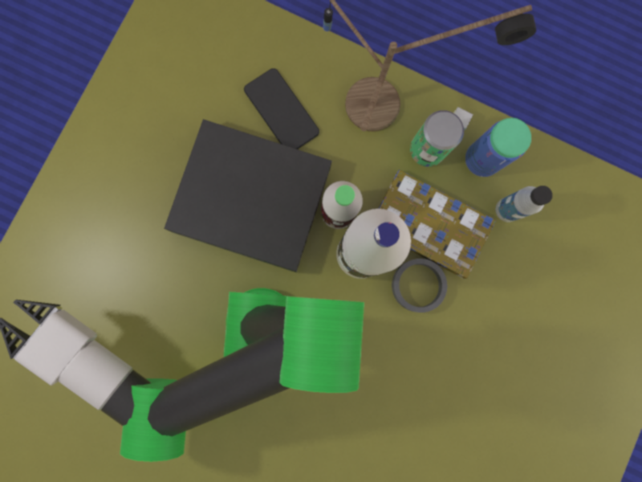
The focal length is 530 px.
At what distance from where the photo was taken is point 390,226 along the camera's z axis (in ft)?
2.14

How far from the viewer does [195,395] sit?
27.18 inches

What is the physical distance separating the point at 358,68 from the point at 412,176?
22.9 cm

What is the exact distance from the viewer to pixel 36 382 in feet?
3.02

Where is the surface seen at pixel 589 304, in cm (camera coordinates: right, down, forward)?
(48.4, 11.5, 96.3)

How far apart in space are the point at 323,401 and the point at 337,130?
0.49 meters

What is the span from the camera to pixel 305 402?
930 millimetres

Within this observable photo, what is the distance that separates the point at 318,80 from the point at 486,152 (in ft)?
1.10

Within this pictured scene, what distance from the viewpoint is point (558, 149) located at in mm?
991

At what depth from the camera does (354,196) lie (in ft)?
2.65

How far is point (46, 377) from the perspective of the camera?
74.3cm

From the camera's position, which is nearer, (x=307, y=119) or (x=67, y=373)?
(x=67, y=373)

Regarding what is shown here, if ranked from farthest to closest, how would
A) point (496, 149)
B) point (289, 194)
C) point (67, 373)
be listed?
point (289, 194) > point (496, 149) > point (67, 373)

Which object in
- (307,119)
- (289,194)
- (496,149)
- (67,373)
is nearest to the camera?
(67,373)

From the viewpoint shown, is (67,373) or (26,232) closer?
(67,373)

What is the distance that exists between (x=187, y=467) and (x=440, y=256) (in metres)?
0.57

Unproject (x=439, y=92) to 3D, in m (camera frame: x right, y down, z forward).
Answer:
(0.221, -0.276, 0.995)

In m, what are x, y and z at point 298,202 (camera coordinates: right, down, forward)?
(-0.039, -0.066, 0.909)

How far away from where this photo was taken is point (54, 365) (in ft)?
2.44

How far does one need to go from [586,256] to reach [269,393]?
65.4 centimetres

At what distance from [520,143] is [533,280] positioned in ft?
0.87

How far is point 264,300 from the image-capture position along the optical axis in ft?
2.57
